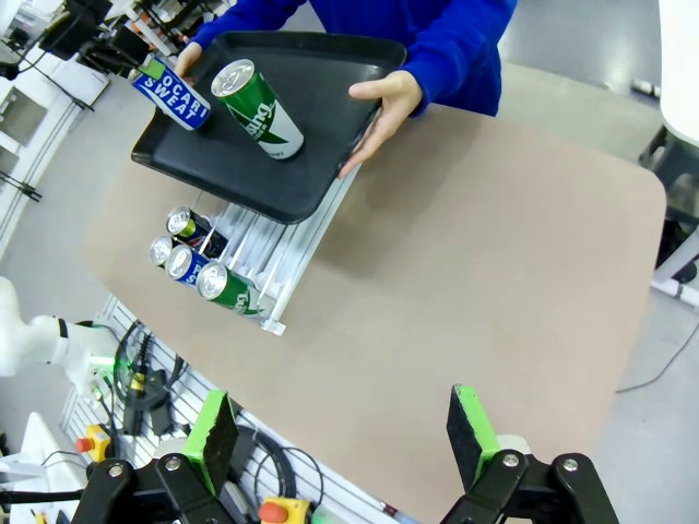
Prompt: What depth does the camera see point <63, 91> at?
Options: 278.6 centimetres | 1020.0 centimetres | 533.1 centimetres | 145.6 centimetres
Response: 278.6 centimetres

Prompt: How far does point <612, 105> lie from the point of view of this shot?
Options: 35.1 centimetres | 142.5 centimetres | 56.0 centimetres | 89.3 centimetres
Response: 142.5 centimetres

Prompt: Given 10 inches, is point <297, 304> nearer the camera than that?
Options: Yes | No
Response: No

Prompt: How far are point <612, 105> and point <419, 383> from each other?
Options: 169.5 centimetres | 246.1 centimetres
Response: 169.5 centimetres

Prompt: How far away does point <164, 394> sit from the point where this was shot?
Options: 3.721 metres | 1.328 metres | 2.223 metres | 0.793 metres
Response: 0.793 metres

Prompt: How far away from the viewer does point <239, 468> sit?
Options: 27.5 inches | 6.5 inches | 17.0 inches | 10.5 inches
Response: 27.5 inches

